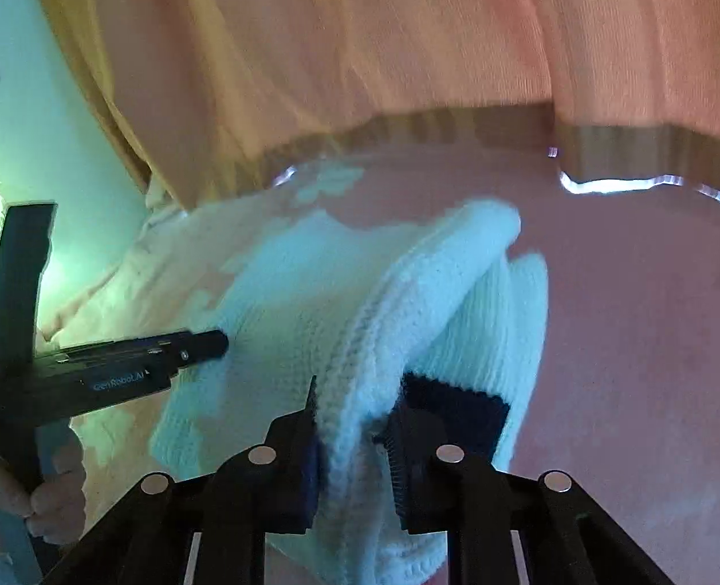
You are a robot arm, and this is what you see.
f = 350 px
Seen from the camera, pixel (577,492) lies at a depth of 6 cm.
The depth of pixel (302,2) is 33 cm.
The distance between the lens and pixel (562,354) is 19 cm.
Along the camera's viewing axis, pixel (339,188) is 44 cm out.
